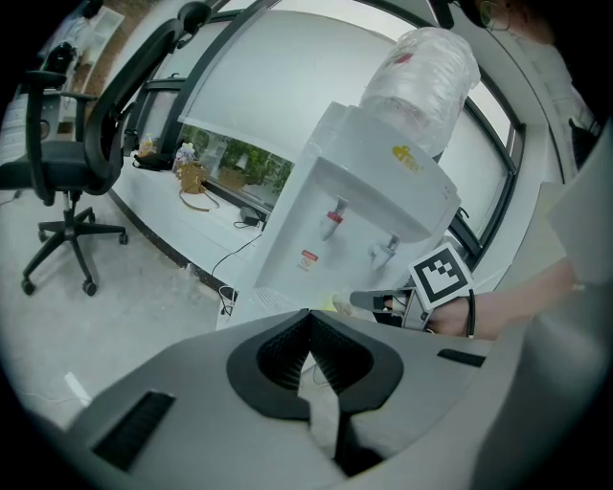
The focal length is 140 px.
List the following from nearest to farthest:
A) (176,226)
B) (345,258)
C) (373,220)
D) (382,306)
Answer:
(382,306)
(373,220)
(345,258)
(176,226)

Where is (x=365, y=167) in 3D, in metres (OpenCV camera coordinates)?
(0.089, -0.116, 0.199)

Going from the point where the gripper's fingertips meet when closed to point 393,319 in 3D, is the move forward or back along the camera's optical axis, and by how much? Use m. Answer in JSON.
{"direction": "forward", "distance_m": 0.086}

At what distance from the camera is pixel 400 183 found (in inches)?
7.80

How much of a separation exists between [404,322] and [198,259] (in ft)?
2.80

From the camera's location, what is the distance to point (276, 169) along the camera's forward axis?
85.8cm

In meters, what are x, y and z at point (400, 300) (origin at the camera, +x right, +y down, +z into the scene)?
(0.135, 0.082, 0.180)

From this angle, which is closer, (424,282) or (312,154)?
(424,282)

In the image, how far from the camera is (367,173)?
0.20 metres

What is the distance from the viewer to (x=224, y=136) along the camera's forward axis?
0.78m

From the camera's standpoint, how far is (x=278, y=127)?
72.4cm

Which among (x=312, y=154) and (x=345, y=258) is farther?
(x=345, y=258)

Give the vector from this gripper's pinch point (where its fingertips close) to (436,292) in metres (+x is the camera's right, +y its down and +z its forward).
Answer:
(0.141, 0.003, 0.020)

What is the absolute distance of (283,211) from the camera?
0.24 metres

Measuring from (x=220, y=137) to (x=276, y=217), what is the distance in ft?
3.42

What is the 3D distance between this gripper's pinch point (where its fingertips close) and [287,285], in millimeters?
222

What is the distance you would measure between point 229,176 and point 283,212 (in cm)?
93.3

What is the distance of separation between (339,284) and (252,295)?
0.649 feet

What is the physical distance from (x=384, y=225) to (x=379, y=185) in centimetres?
8.5

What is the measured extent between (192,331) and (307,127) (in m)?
1.19

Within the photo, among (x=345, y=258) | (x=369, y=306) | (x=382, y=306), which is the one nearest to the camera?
(x=382, y=306)

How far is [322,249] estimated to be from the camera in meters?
0.29

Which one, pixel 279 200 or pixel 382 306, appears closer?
pixel 382 306

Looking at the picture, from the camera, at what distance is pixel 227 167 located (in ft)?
2.87

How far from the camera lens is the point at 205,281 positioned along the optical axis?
69.6cm

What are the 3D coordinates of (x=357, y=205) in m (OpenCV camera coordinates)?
(0.091, -0.069, 0.250)

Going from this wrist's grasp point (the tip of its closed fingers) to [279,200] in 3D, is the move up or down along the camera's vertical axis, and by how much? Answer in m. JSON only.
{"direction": "up", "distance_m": 0.126}
